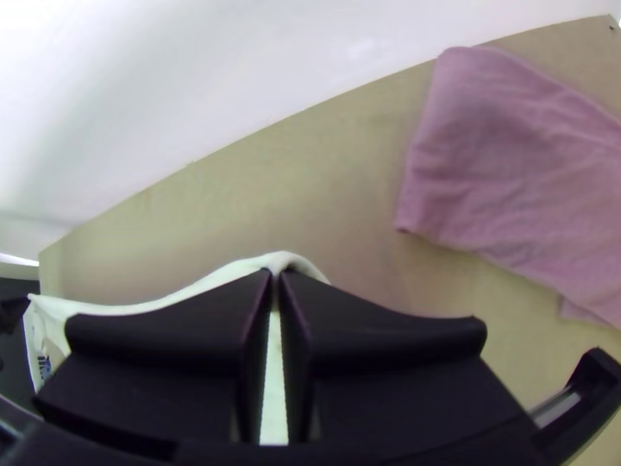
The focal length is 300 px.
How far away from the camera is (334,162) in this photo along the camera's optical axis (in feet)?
0.768

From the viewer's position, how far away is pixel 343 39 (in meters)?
0.226

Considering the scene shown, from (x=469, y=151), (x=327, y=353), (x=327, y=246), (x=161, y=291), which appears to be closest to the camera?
(x=327, y=353)

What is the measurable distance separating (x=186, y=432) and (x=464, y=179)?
0.618 ft

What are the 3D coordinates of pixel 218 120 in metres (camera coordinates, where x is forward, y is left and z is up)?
(0.294, 0.099, 0.122)

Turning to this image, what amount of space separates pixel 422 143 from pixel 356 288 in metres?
0.114

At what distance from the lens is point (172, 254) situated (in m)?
0.304

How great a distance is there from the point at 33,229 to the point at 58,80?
1.864 feet

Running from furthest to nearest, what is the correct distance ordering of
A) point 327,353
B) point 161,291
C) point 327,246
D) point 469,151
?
point 161,291 → point 327,246 → point 469,151 → point 327,353

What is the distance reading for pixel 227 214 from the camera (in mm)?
276

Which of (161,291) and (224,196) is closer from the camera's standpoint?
(224,196)

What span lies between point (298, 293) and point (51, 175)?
479mm

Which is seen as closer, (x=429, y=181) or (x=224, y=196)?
(x=429, y=181)

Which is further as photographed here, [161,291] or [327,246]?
[161,291]

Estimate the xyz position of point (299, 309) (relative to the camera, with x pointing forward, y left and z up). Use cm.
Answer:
(6.3, 0.2, -1.7)

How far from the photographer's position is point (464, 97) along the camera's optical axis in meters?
0.157

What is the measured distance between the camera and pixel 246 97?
274 mm

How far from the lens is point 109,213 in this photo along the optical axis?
37.5 centimetres

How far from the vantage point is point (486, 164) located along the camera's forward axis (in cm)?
16.0

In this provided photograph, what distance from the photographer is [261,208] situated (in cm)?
26.0

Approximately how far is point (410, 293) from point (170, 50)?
0.280m

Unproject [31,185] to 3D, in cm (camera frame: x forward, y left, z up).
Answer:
(32.8, 46.7, 6.4)

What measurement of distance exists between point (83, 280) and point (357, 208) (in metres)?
0.482
